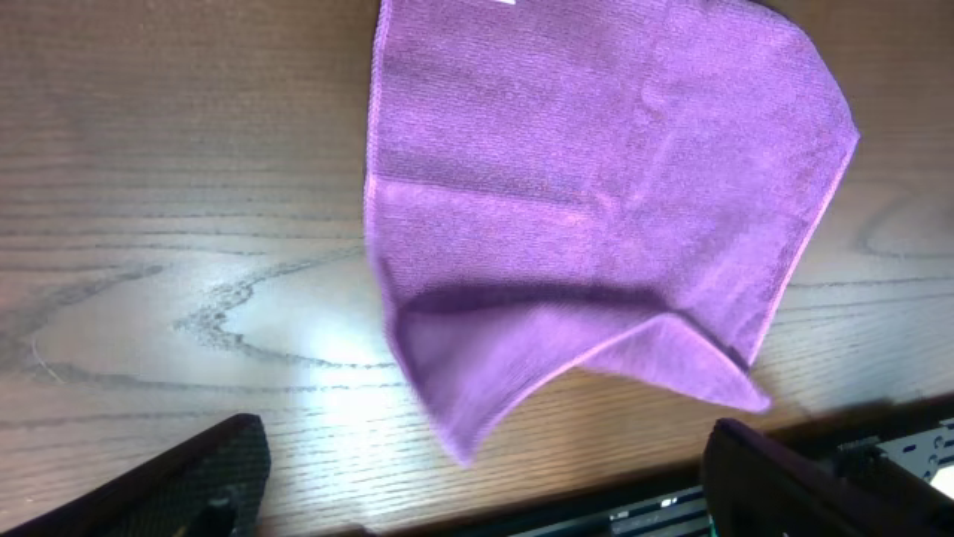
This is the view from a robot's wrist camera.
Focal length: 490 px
- on the wrist cam picture how far up or down is the lilac cloth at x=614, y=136 from where the fingers aim
In cm, please. No need to be exact.
- 2 centimeters up.
- Looking at the gripper, is the lilac cloth off to its left or its right?
- Right.
- How far is the lilac cloth in front of your fingers, counting only the direction they point? In cm, please. No need to be exact.
- 21 centimeters.
